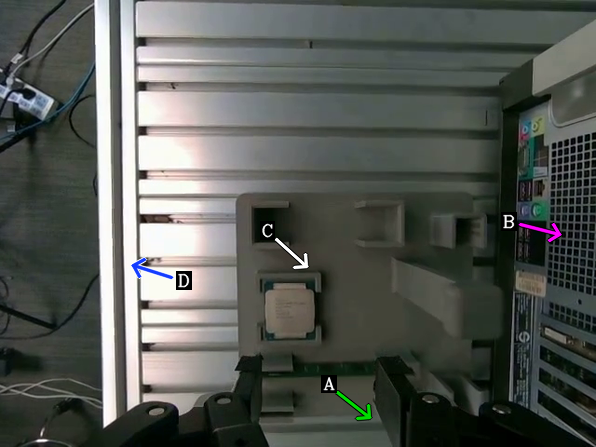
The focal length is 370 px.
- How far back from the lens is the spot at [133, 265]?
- Roughly 33.4 cm
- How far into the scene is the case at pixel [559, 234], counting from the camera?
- Roughly 27.9 cm
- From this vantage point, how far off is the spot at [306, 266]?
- Roughly 33.3 cm
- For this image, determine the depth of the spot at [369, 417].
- Roughly 34.8 cm
